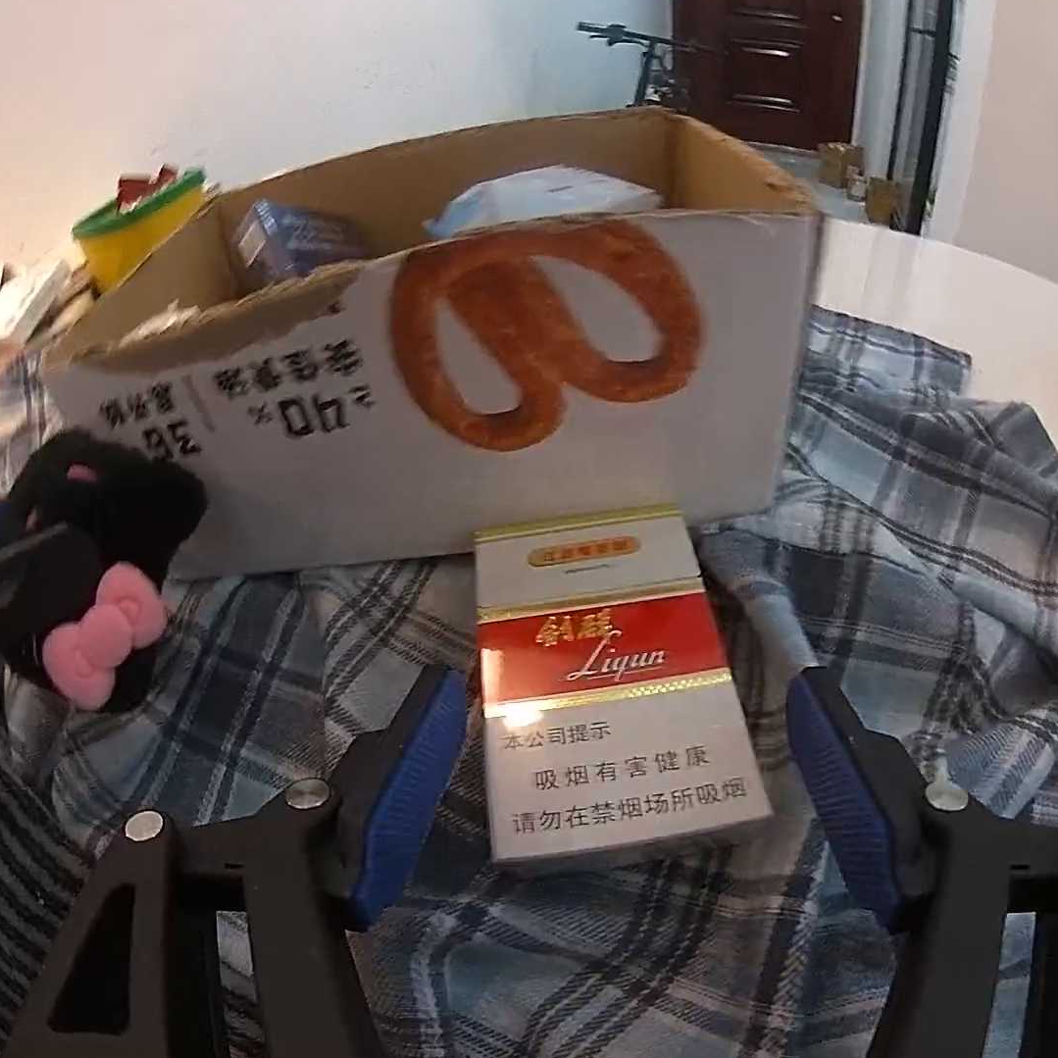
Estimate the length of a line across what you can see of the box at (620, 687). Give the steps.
Actual size ≈ 5.4 cm
Edges: (483, 705), (728, 673)
Size in the image = √((728 − 483)² + (705 − 673)²) = 247 px
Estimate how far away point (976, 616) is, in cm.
13.8
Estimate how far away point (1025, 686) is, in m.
0.13
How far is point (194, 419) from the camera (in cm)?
12.7
